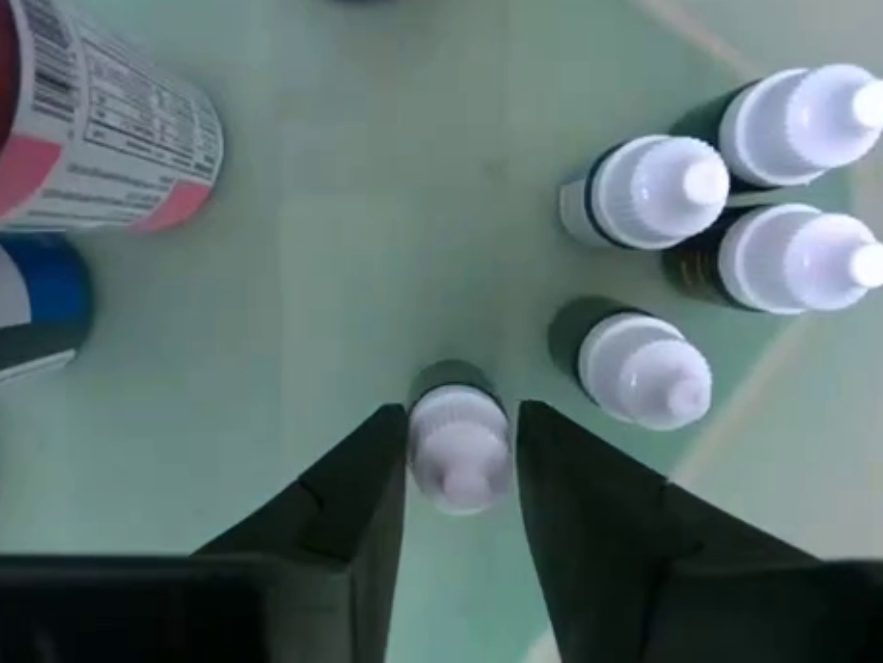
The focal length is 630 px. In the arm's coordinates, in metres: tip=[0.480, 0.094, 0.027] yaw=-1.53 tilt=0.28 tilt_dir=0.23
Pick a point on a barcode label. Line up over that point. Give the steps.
Barcode label: pixel (54, 87)
Going straight down, the gripper lands at: (468, 431)
Offset right in the picture ≈ -0.049 m
Offset up in the picture ≈ 0.049 m
Picture right, in the arm's axes = (cos(yaw), sin(yaw)) = (cos(-1.53), sin(-1.53)) = (0.041, -0.999)
Picture up, in the arm's axes = (-sin(yaw), cos(yaw)) = (0.999, 0.041)
Move = offset right × picture right + offset up × picture up = -0.049 × (0.041, -0.999) + 0.049 × (0.999, 0.041) = (0.047, 0.051) m
Target = tip + move = (0.480, 0.094) + (0.047, 0.051) = (0.527, 0.145) m
Distance to move = √(0.047² + 0.051²) = 0.069 m
Lined up to begin with (within 0.02 m)? 0.069 ≥ 0.02, so no
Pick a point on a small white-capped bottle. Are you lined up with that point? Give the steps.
Small white-capped bottle: pixel (650, 191)
Going straight down, the gripper lands at: (468, 431)
Offset right in the picture ≈ 0.025 m
Offset up in the picture ≈ 0.039 m
Picture right, in the arm's axes = (cos(yaw), sin(yaw)) = (cos(-1.53), sin(-1.53)) = (0.041, -0.999)
Picture up, in the arm's axes = (-sin(yaw), cos(yaw)) = (0.999, 0.041)
Move = offset right × picture right + offset up × picture up = 0.025 × (0.041, -0.999) + 0.039 × (0.999, 0.041) = (0.040, -0.023) m
Target = tip + move = (0.480, 0.094) + (0.040, -0.023) = (0.520, 0.071) m
Distance to move = √(0.040² + (-0.023)²) = 0.046 m
Lined up (within 0.02 m)? 0.046 ≥ 0.02, so no
